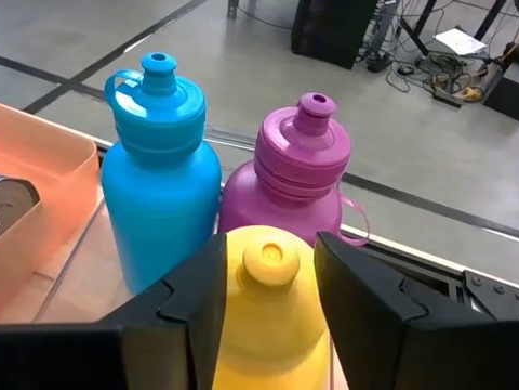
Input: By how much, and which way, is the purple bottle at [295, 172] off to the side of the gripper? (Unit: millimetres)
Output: right 13 mm
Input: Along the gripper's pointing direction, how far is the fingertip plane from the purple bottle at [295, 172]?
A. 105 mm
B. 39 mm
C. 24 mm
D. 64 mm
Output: D.
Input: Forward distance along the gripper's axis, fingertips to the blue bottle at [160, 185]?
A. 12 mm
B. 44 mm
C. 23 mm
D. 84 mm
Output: D.
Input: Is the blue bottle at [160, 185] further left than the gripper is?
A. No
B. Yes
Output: B.
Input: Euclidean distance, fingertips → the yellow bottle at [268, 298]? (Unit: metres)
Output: 0.015 m
